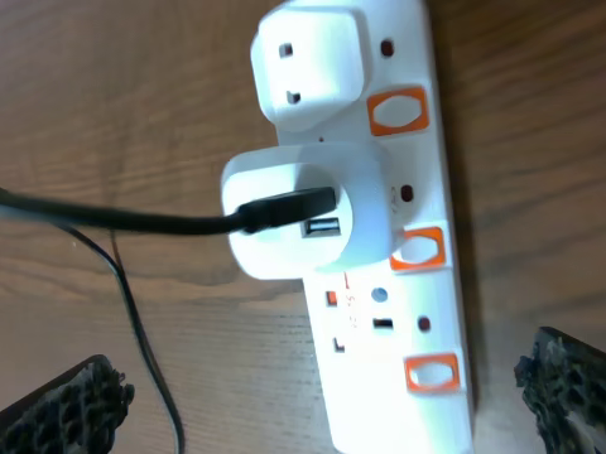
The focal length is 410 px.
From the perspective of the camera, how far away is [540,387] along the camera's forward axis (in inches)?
3.42

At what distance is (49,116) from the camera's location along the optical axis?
0.929ft

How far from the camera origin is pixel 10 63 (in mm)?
290

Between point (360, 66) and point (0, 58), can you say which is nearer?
point (360, 66)

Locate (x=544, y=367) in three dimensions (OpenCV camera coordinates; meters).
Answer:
(0.051, 0.030, 0.085)

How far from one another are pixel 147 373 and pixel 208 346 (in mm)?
72

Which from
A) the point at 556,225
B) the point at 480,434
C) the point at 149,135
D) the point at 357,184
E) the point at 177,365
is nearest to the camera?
the point at 357,184

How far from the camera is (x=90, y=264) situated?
0.298 meters

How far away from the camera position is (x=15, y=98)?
296mm

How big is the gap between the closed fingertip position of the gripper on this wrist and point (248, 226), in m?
0.040

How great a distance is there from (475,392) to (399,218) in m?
0.098

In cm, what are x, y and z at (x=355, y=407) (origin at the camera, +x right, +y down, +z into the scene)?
(2.5, 8.5, 19.1)

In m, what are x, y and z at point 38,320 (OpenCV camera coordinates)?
(-0.225, 0.080, 0.348)

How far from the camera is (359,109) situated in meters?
0.158

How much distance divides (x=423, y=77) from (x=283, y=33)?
0.188 ft

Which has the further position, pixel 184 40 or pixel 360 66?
pixel 184 40

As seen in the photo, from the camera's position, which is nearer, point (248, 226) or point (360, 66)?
point (248, 226)

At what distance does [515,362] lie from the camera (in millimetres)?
179

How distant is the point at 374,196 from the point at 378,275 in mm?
45

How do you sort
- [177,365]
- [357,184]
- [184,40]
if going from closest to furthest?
[357,184] → [184,40] → [177,365]

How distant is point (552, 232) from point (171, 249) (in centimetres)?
20.7

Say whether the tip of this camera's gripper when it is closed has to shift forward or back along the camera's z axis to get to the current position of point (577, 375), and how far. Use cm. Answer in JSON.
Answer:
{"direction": "back", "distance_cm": 2.0}

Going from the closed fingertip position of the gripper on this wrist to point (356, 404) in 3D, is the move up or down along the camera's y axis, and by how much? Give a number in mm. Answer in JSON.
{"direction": "down", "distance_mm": 48}

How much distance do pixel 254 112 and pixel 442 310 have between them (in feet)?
0.430

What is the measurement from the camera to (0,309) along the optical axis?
375mm

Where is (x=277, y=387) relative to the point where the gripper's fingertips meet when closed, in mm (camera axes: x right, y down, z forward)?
(-16, 61, 149)

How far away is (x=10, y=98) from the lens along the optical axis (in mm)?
299
